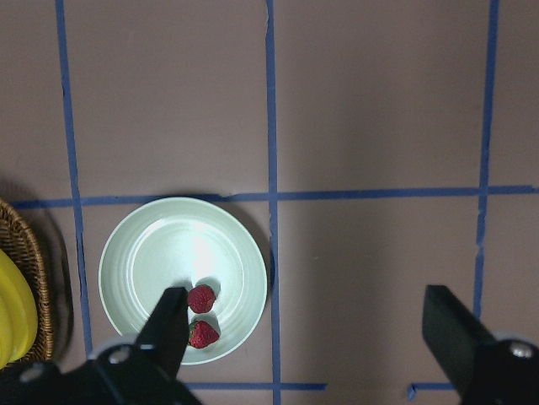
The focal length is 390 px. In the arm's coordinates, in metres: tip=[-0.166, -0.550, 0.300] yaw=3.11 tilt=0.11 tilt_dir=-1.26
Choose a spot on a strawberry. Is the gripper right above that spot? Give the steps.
Strawberry: pixel (203, 335)
Where the gripper would land: (302, 208)
Error right in the image ≈ -0.115 m
Error up in the image ≈ -0.143 m
Image right, in the arm's axes = (cos(yaw), sin(yaw)) = (cos(3.11), sin(3.11)) = (-1.000, 0.032)
Image up, in the arm's axes = (-sin(yaw), cos(yaw)) = (-0.032, -1.000)
Move = error right × image right + error up × image up = -0.115 × (-1.000, 0.032) + (-0.143) × (-0.032, -1.000) = (0.120, 0.139) m
Goal = tip + move = (-0.166, -0.550) + (0.120, 0.139) = (-0.046, -0.411) m
Distance to move = √(0.120² + 0.139²) = 0.184 m
Lined up (within 0.02 m)? 0.184 ≥ 0.02, so no
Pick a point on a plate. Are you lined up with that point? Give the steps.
Plate: pixel (178, 240)
Where the gripper would land: (302, 208)
Error right in the image ≈ -0.145 m
Error up in the image ≈ -0.038 m
Image right, in the arm's axes = (cos(yaw), sin(yaw)) = (cos(3.11), sin(3.11)) = (-1.000, 0.032)
Image up, in the arm's axes = (-sin(yaw), cos(yaw)) = (-0.032, -1.000)
Move = error right × image right + error up × image up = -0.145 × (-1.000, 0.032) + (-0.038) × (-0.032, -1.000) = (0.146, 0.033) m
Goal = tip + move = (-0.166, -0.550) + (0.146, 0.033) = (-0.020, -0.517) m
Distance to move = √(0.146² + 0.033²) = 0.150 m
Lined up (within 0.02 m)? 0.150 ≥ 0.02, so no
